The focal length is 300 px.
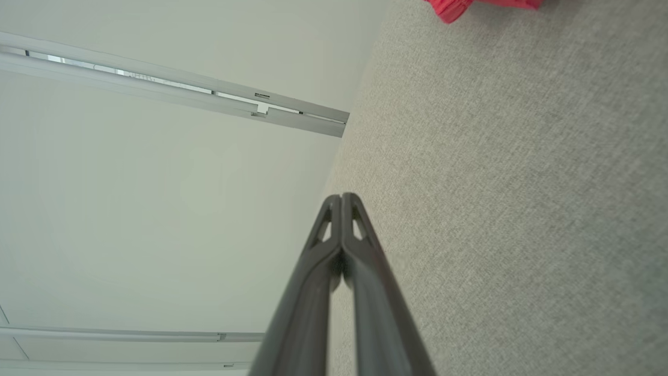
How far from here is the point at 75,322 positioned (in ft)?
3.416

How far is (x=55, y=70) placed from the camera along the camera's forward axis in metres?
0.603

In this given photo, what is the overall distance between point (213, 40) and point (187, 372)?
115.6 cm

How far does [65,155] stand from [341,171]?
2.437 ft

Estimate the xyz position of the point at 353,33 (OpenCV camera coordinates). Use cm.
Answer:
(4.5, -35.4, 67.0)

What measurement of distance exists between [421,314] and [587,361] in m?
0.101

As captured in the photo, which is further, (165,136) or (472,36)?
(165,136)

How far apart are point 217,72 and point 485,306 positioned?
27.56 inches

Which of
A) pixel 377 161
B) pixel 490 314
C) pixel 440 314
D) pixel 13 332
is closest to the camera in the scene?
pixel 490 314

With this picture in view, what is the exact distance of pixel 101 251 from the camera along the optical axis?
896 mm

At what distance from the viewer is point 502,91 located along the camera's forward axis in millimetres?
168

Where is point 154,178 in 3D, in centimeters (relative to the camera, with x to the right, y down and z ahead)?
(-48.2, -2.5, 79.2)

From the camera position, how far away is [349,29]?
2.175ft

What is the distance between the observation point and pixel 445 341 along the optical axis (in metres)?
0.185

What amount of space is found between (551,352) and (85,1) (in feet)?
2.788

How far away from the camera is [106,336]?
1.082 m

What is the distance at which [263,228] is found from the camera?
3.132 feet

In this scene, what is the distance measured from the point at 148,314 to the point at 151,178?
607 mm

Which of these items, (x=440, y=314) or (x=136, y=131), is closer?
(x=440, y=314)

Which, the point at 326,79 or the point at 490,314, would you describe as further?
the point at 326,79

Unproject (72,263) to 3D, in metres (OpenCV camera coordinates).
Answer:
(-0.813, 0.234, 0.902)

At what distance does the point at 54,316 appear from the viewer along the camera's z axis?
3.311 feet

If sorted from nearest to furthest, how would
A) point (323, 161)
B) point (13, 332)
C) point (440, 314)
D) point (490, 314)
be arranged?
point (490, 314), point (440, 314), point (323, 161), point (13, 332)
